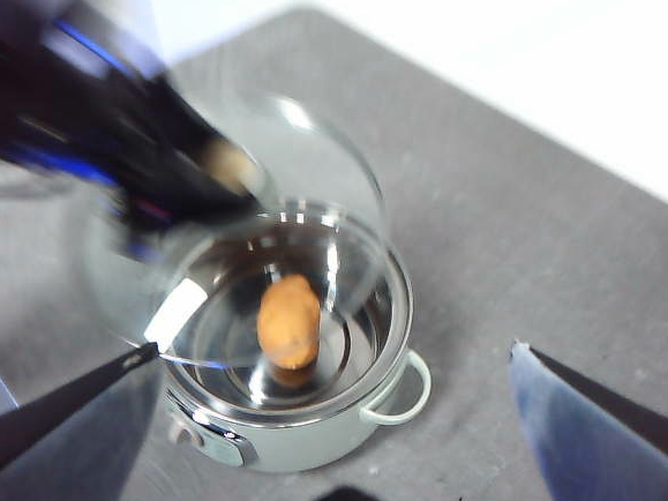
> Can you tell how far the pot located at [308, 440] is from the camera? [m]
Around 0.428 meters.
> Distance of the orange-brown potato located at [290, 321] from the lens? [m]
Around 0.491 meters.
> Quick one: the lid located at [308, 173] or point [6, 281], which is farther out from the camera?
The lid located at [308, 173].
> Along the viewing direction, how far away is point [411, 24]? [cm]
Around 90.3 centimeters.
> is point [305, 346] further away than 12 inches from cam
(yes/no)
Yes.
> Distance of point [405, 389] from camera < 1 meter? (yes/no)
Yes.
